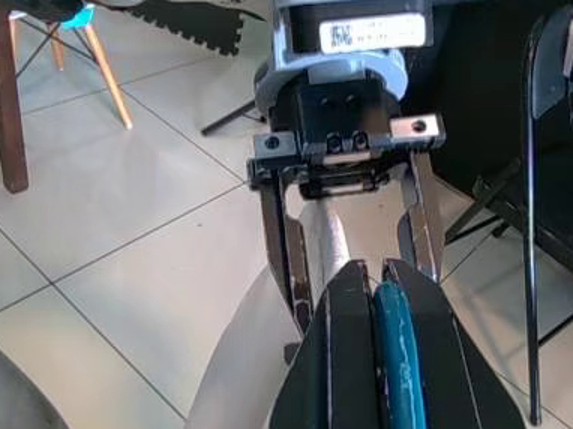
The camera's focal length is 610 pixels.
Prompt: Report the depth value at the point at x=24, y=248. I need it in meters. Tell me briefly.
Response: From the lens, the point at x=24, y=248 is about 1.24 m away.

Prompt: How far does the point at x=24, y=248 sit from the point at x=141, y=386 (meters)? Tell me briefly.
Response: The distance from the point at x=141, y=386 to the point at x=24, y=248 is 0.40 m.

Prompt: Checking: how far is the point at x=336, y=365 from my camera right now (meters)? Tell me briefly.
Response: In this image, the depth of the point at x=336, y=365 is roughly 0.08 m.

